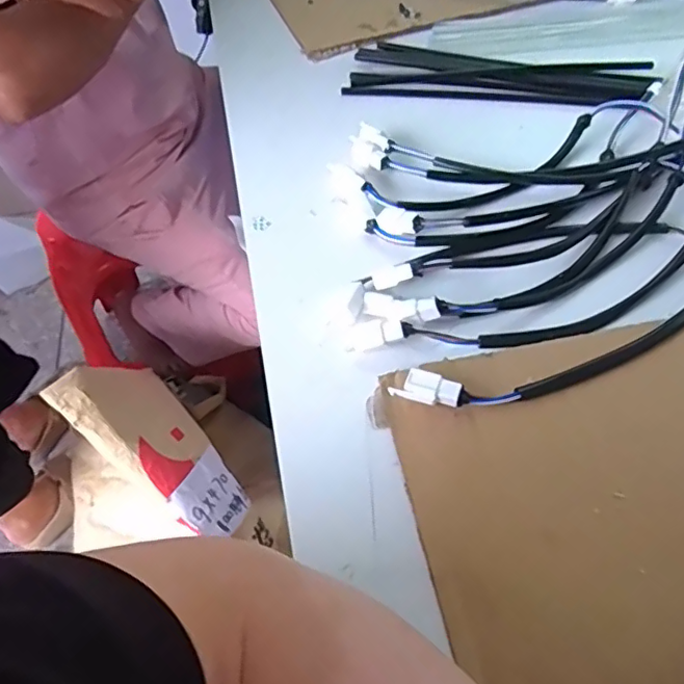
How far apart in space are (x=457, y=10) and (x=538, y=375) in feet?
1.593

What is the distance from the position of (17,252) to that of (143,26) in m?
1.019

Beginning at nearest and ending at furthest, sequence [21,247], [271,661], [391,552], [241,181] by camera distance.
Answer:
[271,661]
[391,552]
[241,181]
[21,247]

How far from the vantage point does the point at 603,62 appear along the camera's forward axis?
1.778 feet

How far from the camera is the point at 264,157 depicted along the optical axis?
1.639 feet

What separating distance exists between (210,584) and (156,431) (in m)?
0.592

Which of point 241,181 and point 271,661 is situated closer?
point 271,661

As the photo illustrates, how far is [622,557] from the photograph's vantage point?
0.902 feet

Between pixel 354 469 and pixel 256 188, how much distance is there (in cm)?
25.8

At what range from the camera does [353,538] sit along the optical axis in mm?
297

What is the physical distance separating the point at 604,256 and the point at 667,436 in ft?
0.462

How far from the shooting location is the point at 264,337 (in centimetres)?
37.8

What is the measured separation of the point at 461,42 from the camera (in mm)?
585

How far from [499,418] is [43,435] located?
1125 mm

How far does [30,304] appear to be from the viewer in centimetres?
153.1

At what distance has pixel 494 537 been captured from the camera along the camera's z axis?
0.290 meters

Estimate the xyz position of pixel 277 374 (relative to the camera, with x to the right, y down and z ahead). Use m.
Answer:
(-0.040, 0.020, 0.360)

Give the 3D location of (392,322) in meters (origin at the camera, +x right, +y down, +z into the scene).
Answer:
(0.030, -0.012, 0.356)

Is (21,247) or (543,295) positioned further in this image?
(21,247)

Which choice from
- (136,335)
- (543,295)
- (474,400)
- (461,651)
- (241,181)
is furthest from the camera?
(136,335)

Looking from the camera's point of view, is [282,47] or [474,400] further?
[282,47]

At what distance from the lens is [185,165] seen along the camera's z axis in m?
0.884

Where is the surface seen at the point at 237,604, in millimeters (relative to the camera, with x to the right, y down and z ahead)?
(-37, 92, 208)
